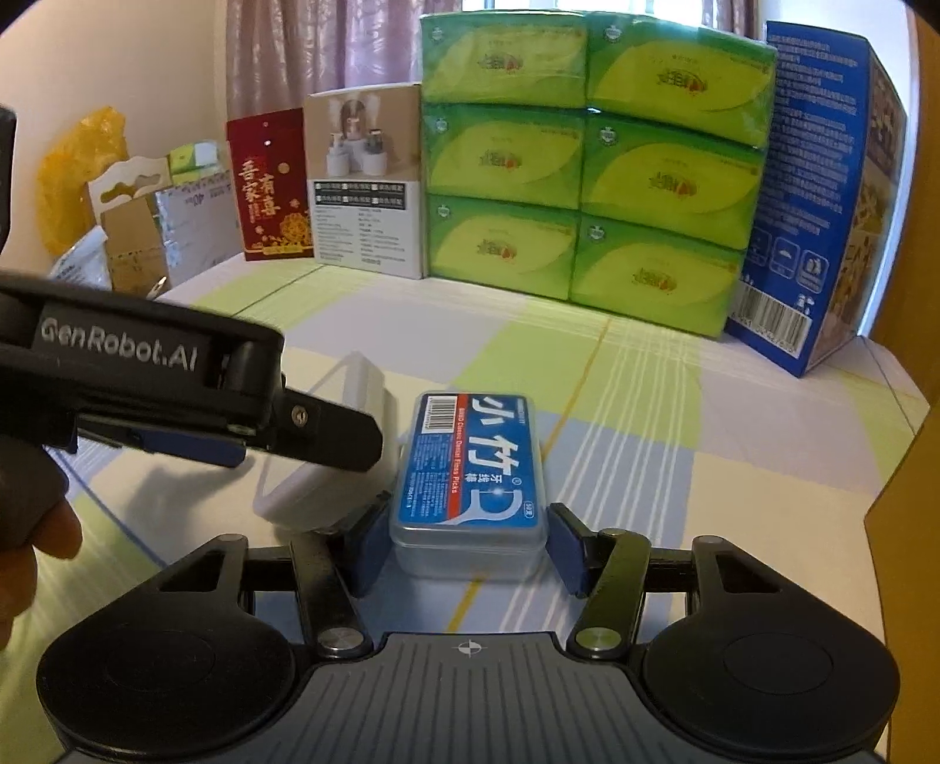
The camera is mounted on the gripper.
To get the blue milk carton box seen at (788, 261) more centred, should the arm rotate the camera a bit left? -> no
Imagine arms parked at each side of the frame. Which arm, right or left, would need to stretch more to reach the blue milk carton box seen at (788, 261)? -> left
